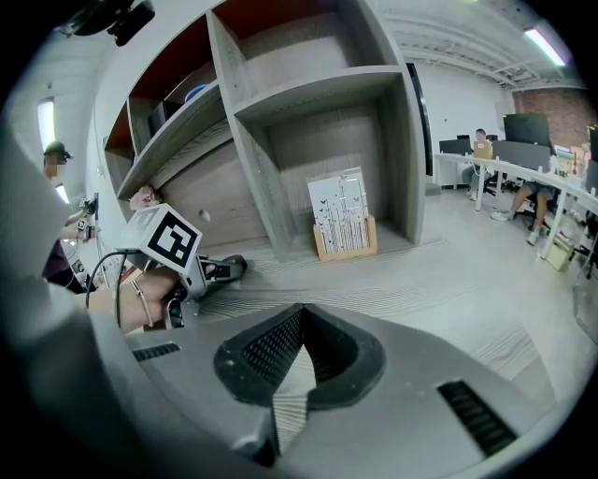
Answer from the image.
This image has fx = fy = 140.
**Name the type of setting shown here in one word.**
Office

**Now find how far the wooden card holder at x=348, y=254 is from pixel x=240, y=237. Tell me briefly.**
Around 13.5 in, point to point.

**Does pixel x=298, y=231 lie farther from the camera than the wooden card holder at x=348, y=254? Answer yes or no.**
yes

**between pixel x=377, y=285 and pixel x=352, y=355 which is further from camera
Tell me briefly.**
Pixel x=377, y=285, I'd say.

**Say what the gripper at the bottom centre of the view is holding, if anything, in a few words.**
Nothing, it is empty

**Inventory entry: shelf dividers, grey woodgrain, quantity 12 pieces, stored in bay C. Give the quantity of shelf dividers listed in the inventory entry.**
12 pieces

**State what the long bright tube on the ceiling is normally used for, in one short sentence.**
It is used to light the room.

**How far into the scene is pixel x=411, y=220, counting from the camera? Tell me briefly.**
Approximately 8.3 in.

